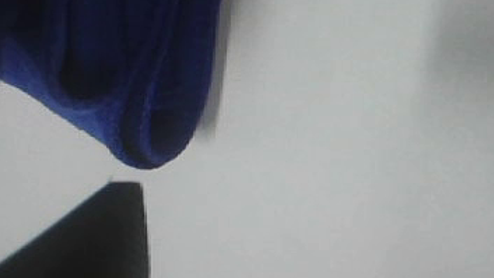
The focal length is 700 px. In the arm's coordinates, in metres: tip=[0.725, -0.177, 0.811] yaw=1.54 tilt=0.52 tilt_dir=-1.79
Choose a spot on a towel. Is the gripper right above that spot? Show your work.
Towel: pixel (139, 49)
Spot straight below the gripper: (471, 115)
Offset right in the picture ≈ -0.084 m
Offset up in the picture ≈ 0.011 m
Picture right, in the arm's axes = (cos(yaw), sin(yaw)) = (cos(1.54), sin(1.54)) = (0.031, 1.000)
Picture up, in the arm's axes = (-sin(yaw), cos(yaw)) = (-1.000, 0.031)
Move = offset right · picture right + offset up · picture up = -0.084 · (0.031, 1.000) + 0.011 · (-1.000, 0.031) = (-0.014, -0.084) m
Target = tip + move = (0.725, -0.177) + (-0.014, -0.084) = (0.711, -0.261) m
Length of the move = √((-0.014)² + (-0.084)²) = 0.085 m
Lined up (within 0.02 m)? 0.085 ≥ 0.02, so no
